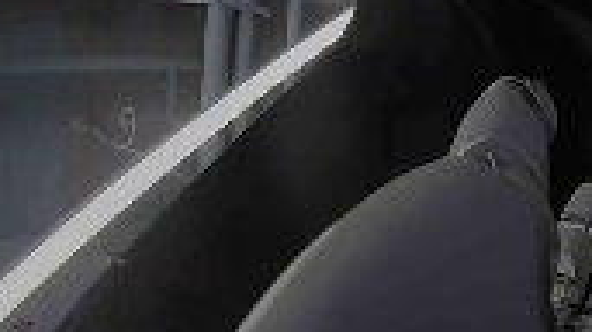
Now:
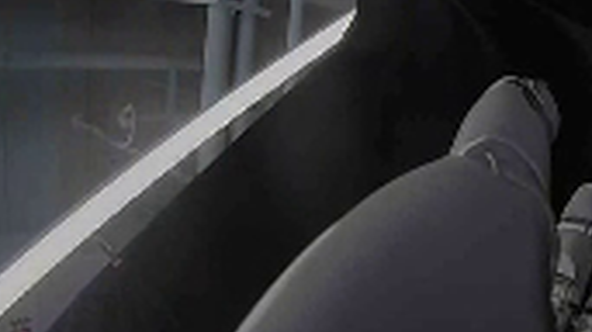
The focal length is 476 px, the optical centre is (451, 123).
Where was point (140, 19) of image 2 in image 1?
[139, 20]
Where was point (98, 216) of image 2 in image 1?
[100, 218]
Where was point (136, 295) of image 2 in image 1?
[139, 296]
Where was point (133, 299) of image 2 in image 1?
[135, 300]
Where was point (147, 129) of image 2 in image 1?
[147, 130]
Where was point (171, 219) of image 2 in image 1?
[173, 220]
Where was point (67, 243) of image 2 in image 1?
[69, 246]
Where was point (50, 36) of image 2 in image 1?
[49, 39]
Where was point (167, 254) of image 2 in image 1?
[170, 254]
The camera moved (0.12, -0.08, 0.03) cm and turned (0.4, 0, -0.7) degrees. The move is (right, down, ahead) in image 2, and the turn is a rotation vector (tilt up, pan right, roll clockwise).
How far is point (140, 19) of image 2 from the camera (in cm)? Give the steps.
Same point in image 1: (139, 20)
Lens distortion: too large to triangulate
Depth by eye ≈ 214.3 cm
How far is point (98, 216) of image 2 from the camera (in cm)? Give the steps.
Same point in image 1: (100, 218)
Lens distortion: too large to triangulate
Depth by eye ≈ 131.8 cm
